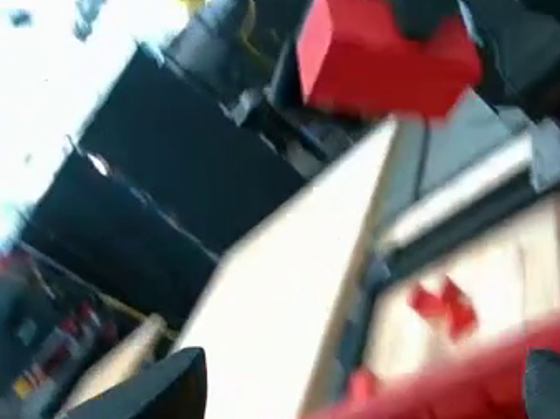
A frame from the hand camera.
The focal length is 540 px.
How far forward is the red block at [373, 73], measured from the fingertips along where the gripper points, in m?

Roughly 0.113 meters

